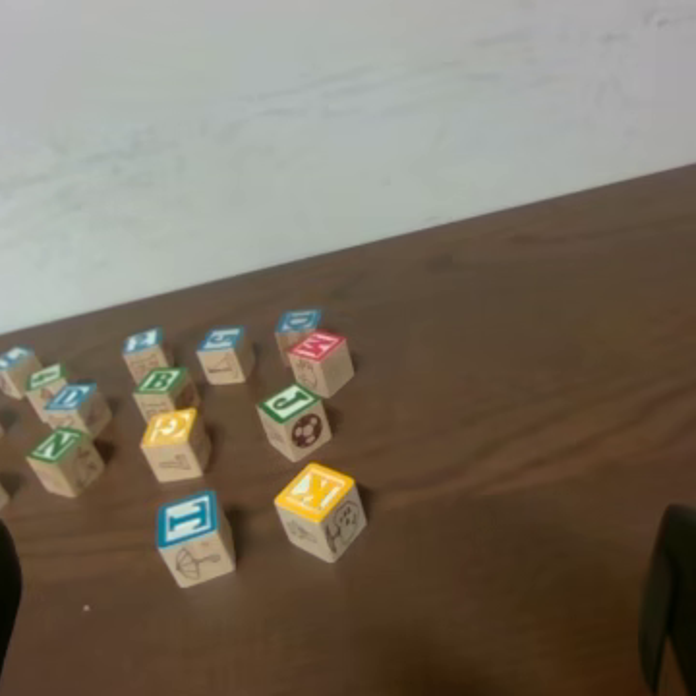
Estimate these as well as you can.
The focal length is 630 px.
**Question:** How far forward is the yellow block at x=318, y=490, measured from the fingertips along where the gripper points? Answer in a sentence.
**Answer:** Looking down the gripper's axis, the fingertips are behind the yellow block at x=318, y=490 by 17.4 cm.

